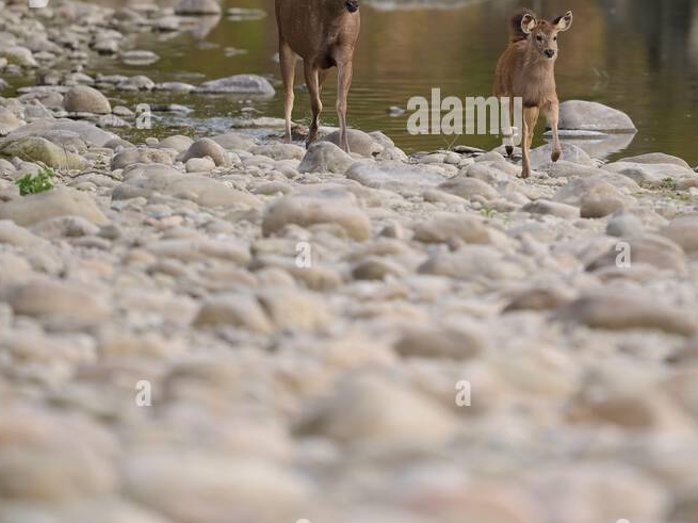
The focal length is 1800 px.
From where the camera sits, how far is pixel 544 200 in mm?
8510

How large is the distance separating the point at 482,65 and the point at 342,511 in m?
10.4

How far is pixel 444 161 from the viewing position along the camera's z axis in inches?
409

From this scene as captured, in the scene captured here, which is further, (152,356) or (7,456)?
(152,356)

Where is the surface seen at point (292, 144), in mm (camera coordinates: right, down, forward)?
(-331, -688, 10592)

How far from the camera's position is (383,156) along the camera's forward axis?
34.1ft

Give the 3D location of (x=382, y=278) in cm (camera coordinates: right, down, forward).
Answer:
(13, 6, 689)

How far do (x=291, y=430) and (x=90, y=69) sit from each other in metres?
9.60

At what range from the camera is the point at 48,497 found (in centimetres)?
450

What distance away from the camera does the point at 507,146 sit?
10.4 meters

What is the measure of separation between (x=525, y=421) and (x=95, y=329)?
1.62m

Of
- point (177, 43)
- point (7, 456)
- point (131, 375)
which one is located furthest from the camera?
point (177, 43)

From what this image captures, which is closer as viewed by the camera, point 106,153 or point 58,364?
point 58,364

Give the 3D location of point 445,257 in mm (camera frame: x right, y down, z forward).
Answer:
(377, -16, 7011)

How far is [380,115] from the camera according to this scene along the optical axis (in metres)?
12.4

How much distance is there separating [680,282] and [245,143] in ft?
13.8

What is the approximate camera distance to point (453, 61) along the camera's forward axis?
14893mm

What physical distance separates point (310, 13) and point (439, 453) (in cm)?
533

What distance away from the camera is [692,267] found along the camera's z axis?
7.11 m

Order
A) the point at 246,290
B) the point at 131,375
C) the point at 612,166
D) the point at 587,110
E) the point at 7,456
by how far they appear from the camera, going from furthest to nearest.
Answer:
the point at 587,110 → the point at 612,166 → the point at 246,290 → the point at 131,375 → the point at 7,456

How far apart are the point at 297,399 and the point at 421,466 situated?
71 cm

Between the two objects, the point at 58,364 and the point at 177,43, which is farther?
the point at 177,43

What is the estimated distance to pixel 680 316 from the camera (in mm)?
6076
